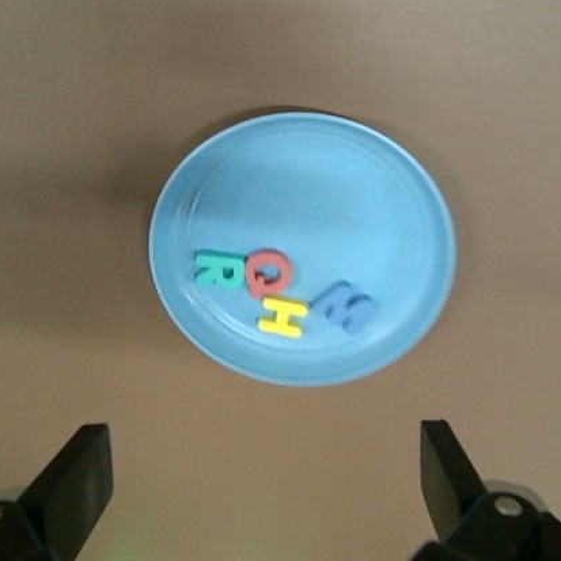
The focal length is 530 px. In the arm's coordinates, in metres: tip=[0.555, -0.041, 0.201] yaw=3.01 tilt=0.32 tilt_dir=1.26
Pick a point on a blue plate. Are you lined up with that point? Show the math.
Blue plate: at (313, 188)
Spot straight below the gripper: (299, 201)
Gap right in the image: about 0.009 m
Gap up in the image: about 0.009 m
Image right, in the arm's axes = (cos(yaw), sin(yaw)) = (cos(3.01), sin(3.01)) = (-0.991, 0.131)
Image up, in the arm's axes = (-sin(yaw), cos(yaw)) = (-0.131, -0.991)
Move = gap right * image right + gap up * image up = 0.009 * (-0.991, 0.131) + 0.009 * (-0.131, -0.991) = (-0.010, -0.008) m
New position = tip + move = (0.555, -0.041) + (-0.010, -0.008) = (0.545, -0.049) m
Distance to move = sqrt((-0.010)^2 + (-0.008)^2) = 0.013 m
Lined up (within 0.02 m)? 0.013 < 0.02, so yes
